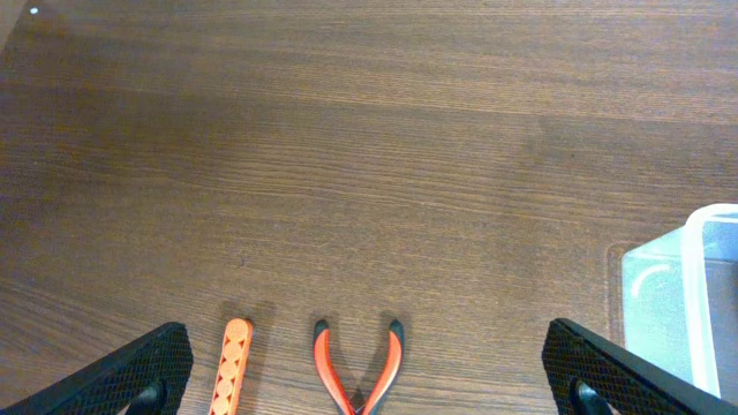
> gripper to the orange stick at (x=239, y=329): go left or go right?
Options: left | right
left
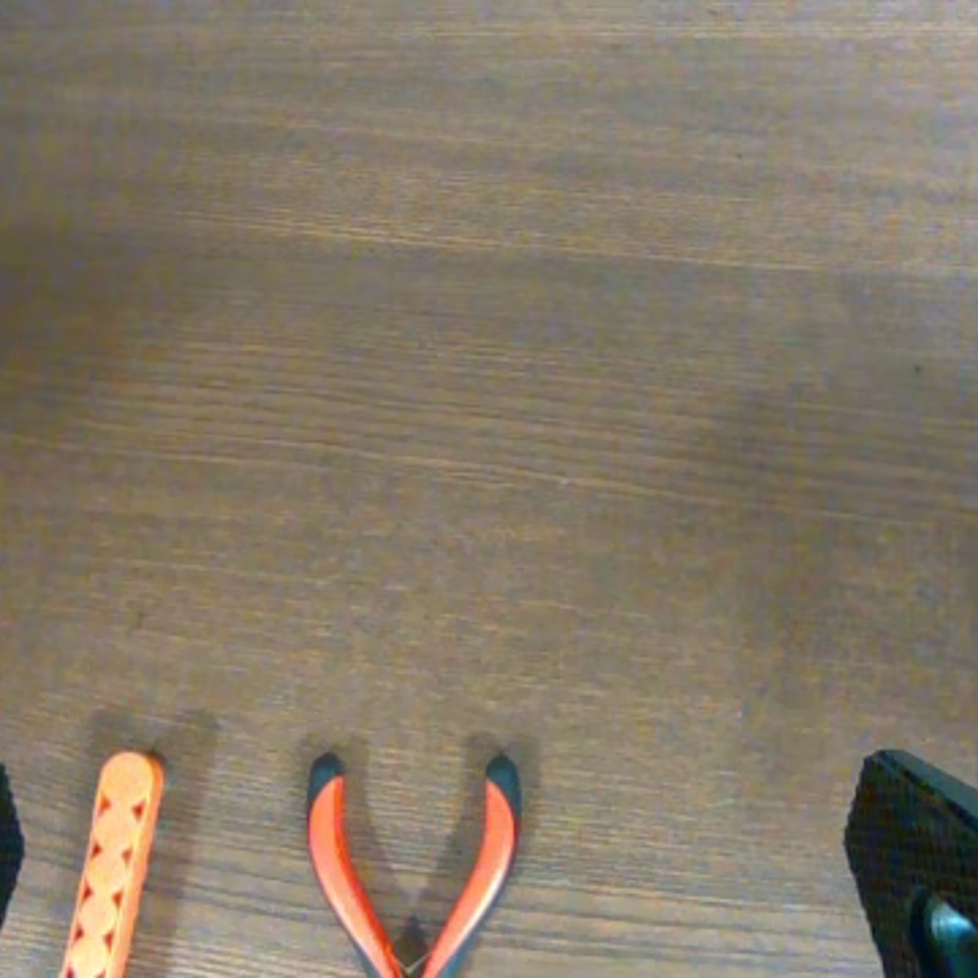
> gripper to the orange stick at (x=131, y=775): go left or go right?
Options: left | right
left
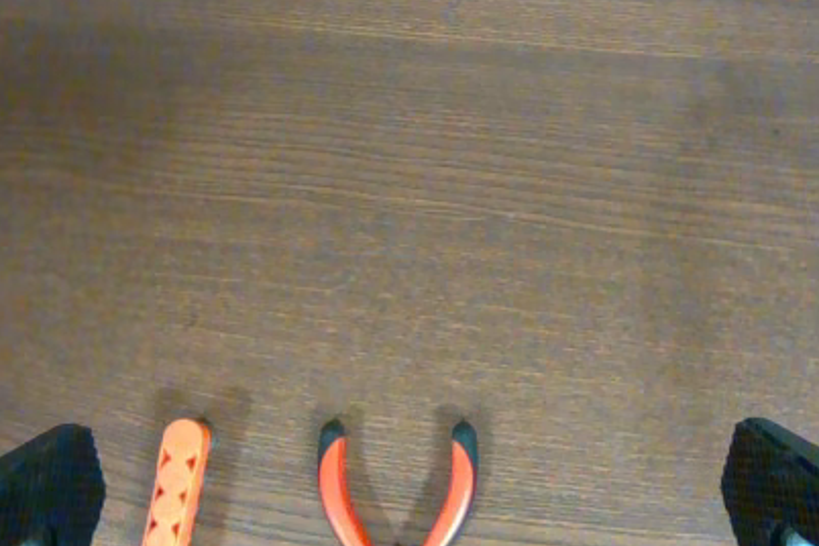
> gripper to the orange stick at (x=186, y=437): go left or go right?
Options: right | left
left
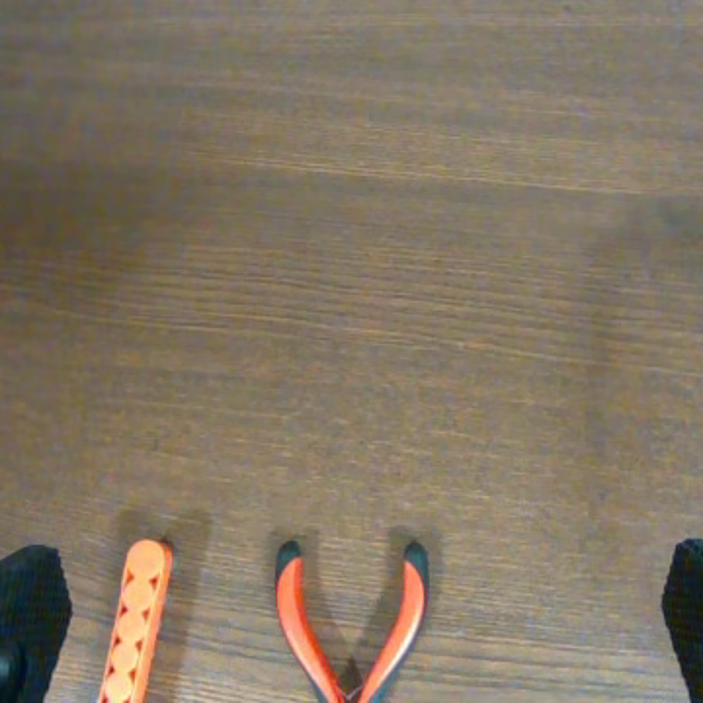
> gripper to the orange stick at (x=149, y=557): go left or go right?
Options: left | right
left
